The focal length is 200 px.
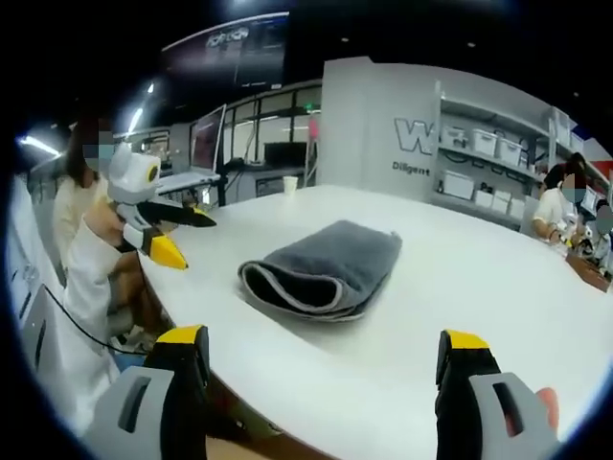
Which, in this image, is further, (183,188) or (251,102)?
(251,102)

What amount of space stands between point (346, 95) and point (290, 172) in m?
1.437

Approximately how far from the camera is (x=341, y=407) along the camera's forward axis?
13.7 centimetres

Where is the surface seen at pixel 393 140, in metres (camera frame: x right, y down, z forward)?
(1.030, -1.359, 2.422)

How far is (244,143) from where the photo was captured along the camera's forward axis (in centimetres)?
420.7

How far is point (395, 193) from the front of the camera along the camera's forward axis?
8.718 ft

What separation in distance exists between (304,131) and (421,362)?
3923mm

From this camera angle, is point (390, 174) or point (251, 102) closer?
point (390, 174)

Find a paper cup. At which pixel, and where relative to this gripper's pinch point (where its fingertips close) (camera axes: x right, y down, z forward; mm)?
(289,185), offset (-144, -306, 791)

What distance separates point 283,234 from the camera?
50.5 centimetres

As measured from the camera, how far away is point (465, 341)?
6.7 centimetres

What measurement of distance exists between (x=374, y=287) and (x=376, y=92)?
2.999 meters

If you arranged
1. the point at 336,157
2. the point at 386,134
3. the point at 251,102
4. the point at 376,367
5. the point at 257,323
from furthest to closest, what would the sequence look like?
the point at 251,102 > the point at 336,157 > the point at 386,134 > the point at 257,323 > the point at 376,367

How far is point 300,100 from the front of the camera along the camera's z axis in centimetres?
321.9

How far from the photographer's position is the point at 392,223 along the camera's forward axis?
0.644 metres

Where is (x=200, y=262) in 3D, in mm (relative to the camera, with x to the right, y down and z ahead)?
(-232, 45, 351)

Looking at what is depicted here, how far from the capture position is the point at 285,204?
30.79 inches

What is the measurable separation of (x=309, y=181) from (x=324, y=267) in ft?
9.248
